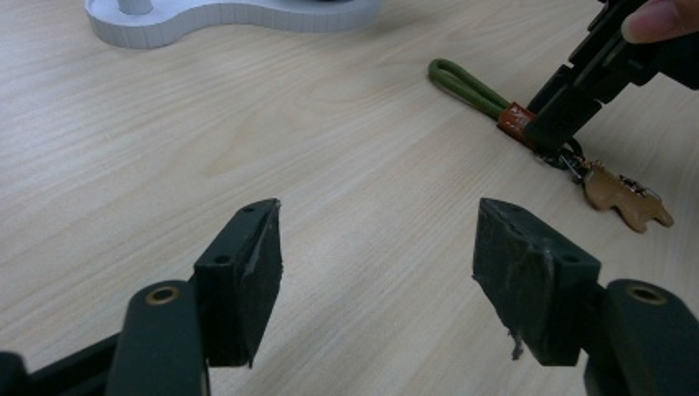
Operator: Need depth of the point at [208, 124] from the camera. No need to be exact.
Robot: About 20cm from the camera.
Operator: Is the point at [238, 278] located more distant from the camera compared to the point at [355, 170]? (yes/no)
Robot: no
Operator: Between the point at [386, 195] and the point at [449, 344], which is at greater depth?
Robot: The point at [386, 195] is further away.
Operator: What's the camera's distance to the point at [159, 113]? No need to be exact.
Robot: The camera is 20cm from the point at [159, 113].
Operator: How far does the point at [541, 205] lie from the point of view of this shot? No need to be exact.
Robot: I'd estimate 21cm.
